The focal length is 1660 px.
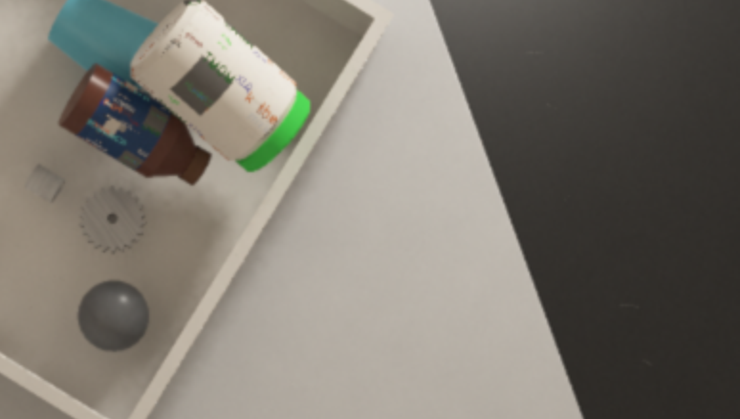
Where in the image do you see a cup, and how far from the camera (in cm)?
[100, 33], 129.9 cm

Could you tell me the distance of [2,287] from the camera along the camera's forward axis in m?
1.33

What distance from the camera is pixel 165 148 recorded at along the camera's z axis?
1275 mm

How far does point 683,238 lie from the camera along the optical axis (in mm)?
2134

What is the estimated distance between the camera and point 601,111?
2141mm

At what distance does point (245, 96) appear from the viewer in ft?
4.08

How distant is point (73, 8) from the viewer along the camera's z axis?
1.30 m

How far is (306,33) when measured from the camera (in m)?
1.39

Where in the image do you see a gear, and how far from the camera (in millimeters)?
[111,207], 1337 millimeters

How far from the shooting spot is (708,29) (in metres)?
2.17

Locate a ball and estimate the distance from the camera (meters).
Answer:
(113, 316), 1.282 meters

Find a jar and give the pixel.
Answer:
(220,85)
